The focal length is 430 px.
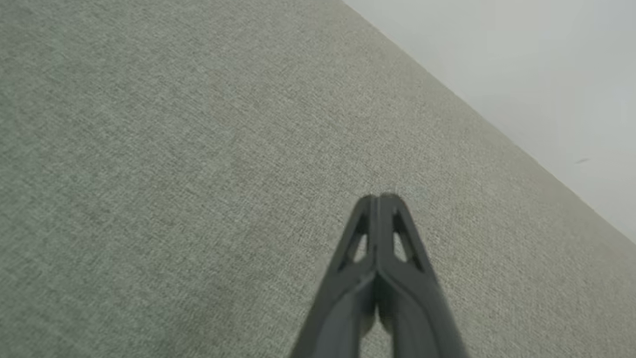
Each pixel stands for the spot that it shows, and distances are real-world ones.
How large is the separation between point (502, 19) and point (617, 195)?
326 mm

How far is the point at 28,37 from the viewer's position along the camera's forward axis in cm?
18.7

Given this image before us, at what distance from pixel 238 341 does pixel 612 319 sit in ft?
0.910

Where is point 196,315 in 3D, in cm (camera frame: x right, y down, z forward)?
(-4.2, 4.7, 15.4)

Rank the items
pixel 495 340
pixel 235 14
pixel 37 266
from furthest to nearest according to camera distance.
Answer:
pixel 235 14, pixel 495 340, pixel 37 266

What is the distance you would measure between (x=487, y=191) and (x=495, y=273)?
2.95 inches

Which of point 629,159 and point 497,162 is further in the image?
point 629,159

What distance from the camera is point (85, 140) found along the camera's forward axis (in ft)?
0.561

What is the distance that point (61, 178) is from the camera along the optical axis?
0.158 metres

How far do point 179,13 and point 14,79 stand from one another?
0.329 ft

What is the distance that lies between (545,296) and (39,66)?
0.293 m

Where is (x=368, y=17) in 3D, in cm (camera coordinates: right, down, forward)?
(6.7, -21.7, 56.4)

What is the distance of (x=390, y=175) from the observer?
0.249 meters

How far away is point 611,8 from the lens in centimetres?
47.2

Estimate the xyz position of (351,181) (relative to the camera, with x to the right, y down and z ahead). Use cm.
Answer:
(1.8, 0.1, 22.9)

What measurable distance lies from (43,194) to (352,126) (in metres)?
0.162

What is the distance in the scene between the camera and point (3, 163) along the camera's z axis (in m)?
0.152

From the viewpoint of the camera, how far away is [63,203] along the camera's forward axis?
15.3cm

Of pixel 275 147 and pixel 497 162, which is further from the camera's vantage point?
pixel 497 162

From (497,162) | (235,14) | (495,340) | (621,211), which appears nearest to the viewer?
(495,340)

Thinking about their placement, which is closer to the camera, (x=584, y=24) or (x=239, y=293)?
(x=239, y=293)

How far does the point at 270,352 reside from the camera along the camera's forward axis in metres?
0.158

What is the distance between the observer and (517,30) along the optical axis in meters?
0.516
